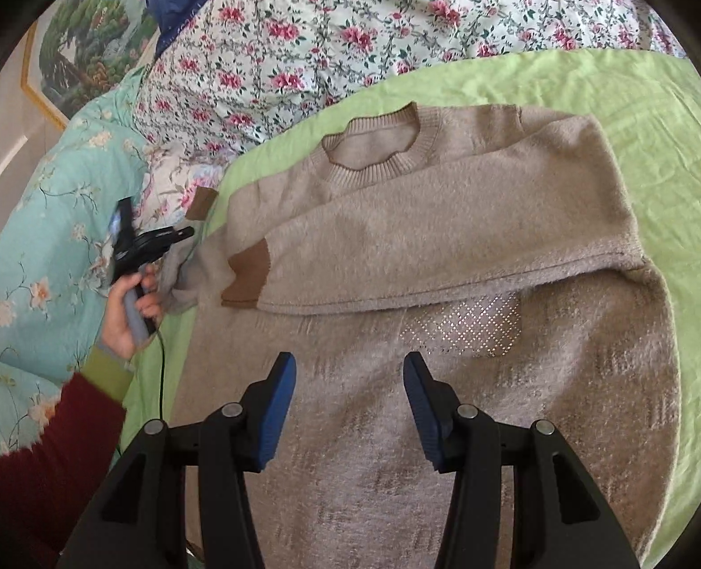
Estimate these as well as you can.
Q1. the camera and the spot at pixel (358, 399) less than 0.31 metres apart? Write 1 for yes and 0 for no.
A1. 1

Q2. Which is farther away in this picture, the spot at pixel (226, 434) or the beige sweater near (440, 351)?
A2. The beige sweater near (440, 351)

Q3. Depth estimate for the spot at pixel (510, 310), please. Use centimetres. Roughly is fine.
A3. 15 centimetres

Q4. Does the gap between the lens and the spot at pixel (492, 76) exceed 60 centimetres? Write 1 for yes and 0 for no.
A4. 0

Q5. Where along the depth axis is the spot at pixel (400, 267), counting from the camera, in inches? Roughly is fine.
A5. 8 inches

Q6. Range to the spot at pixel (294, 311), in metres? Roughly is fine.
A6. 0.25 metres

